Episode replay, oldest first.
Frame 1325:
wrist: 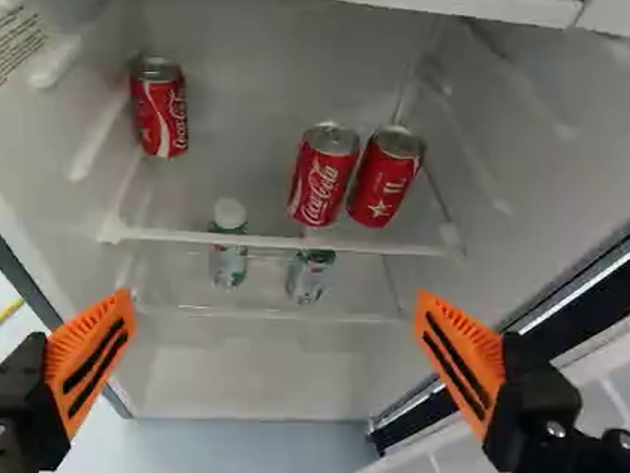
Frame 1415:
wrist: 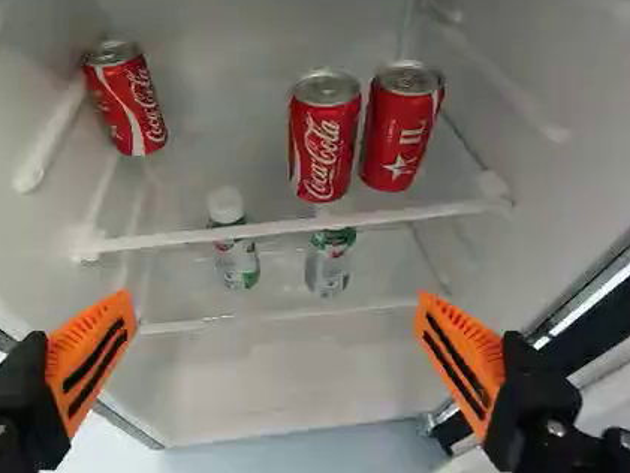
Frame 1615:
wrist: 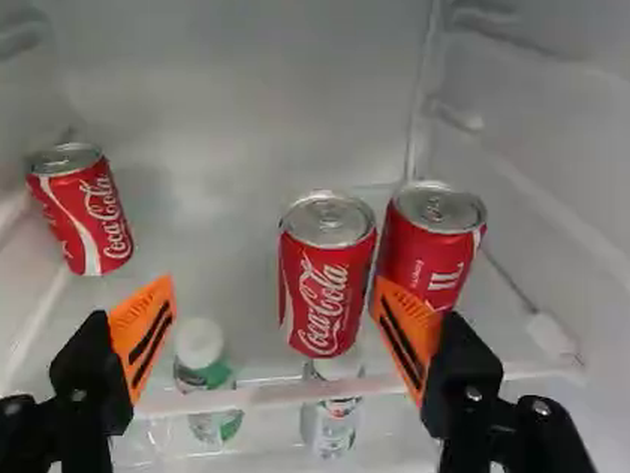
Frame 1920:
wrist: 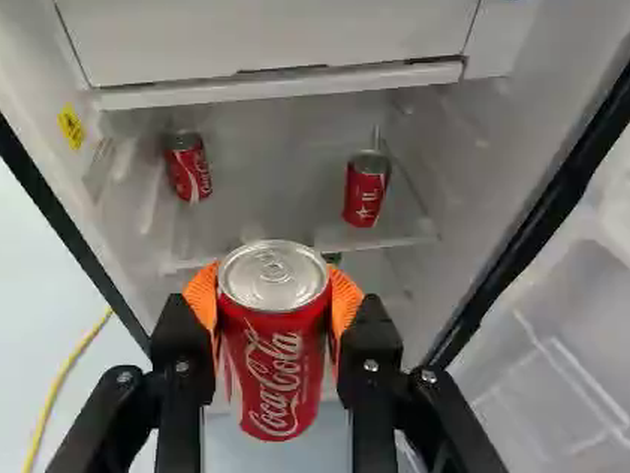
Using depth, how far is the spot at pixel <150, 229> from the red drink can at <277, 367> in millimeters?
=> 342 mm
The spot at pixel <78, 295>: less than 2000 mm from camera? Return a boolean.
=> True
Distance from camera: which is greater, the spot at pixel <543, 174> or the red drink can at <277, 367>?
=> The spot at pixel <543, 174>
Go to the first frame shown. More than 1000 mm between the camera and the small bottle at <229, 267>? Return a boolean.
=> False
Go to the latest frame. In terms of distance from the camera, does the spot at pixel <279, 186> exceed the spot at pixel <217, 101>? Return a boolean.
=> True
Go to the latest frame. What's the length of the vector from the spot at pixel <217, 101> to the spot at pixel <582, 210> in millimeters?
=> 303 mm
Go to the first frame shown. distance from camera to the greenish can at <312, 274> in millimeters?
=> 489 mm
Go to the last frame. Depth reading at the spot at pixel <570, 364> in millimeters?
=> 314 mm
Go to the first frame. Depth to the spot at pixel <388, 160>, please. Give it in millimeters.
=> 358 mm
